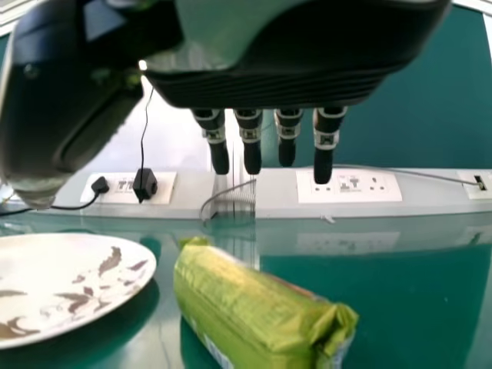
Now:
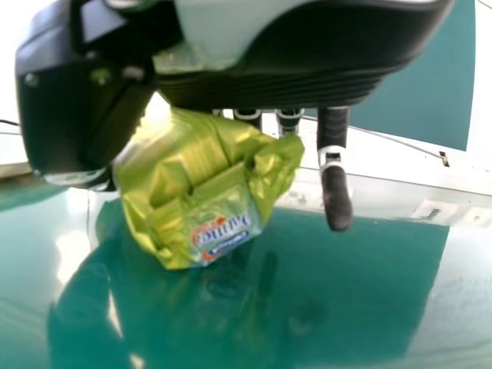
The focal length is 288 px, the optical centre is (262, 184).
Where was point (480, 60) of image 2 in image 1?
out of view
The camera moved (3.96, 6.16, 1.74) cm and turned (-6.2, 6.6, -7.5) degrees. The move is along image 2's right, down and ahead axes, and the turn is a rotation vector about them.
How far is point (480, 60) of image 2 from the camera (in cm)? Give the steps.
Same point in image 1: out of view, so can't triangulate
Estimated depth ≈ 61.2 cm
